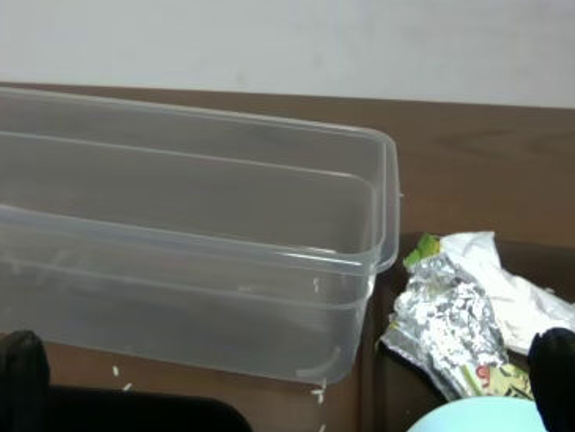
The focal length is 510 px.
**What's the range from the camera to the light blue cup (meters)? Digits only.**
0.219

**The light blue cup, relative to the gripper: left side or right side?**
right

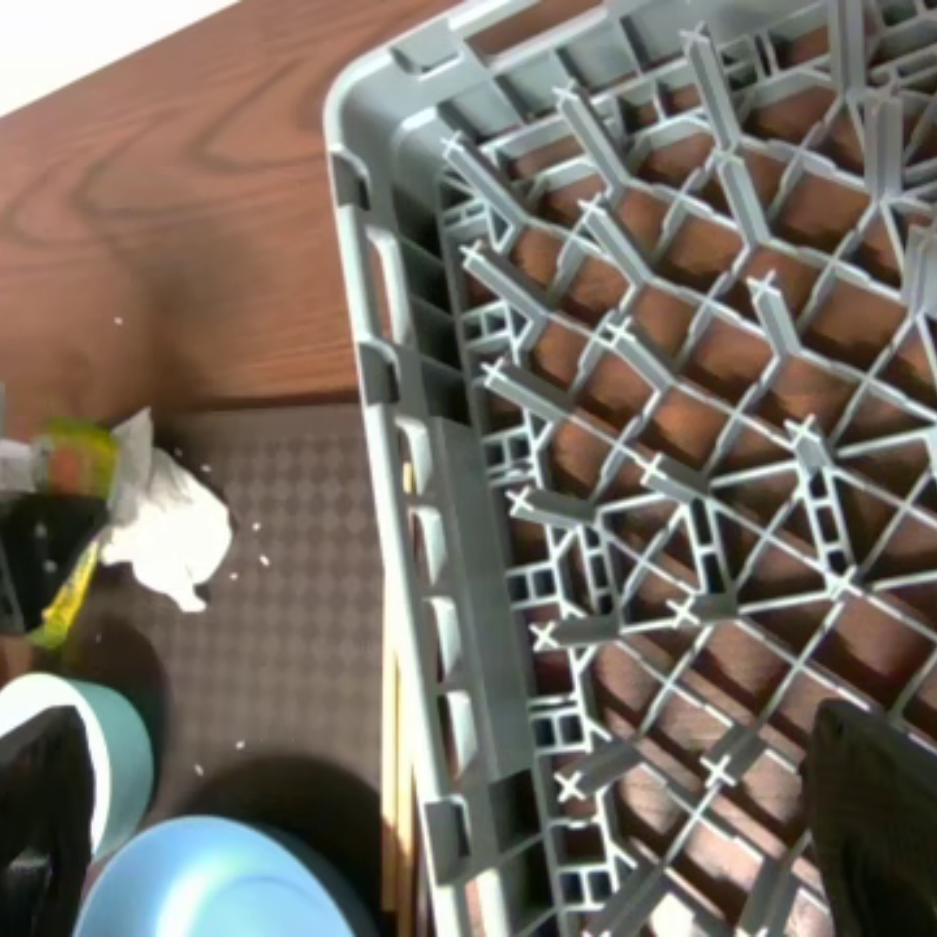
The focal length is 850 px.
**What's the range from the camera to the grey rack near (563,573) (meters)? Digits only.**
0.393

**The grey rack, relative to the gripper: left side or right side?**
right

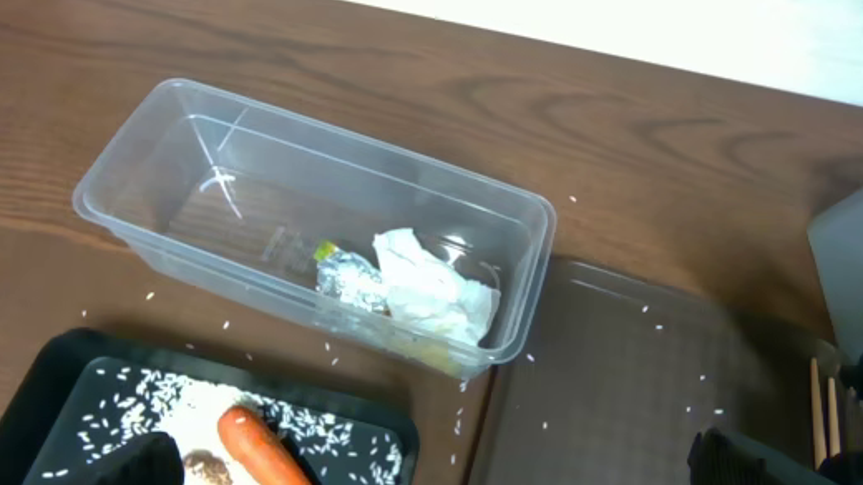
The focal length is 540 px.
**What's the range from the camera to the black tray near (34,447) (meters)? Digits only.**
0.372

**The black tray near (34,447), relative to the gripper: left side or right side?**
left

